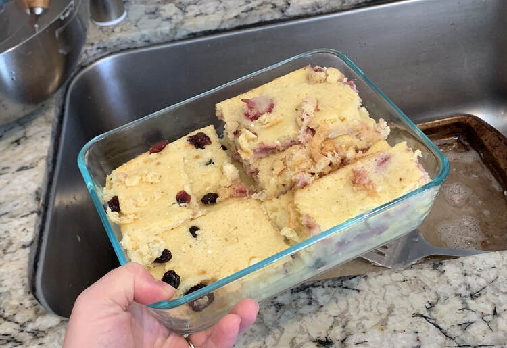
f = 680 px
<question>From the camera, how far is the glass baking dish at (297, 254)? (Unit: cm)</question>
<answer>35.7</answer>
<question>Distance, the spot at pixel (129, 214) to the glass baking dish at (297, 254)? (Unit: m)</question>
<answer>0.098</answer>
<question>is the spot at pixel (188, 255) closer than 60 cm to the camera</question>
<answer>Yes.</answer>
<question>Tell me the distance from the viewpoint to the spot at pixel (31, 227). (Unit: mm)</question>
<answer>425</answer>
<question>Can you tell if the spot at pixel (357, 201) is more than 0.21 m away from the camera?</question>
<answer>Yes.</answer>
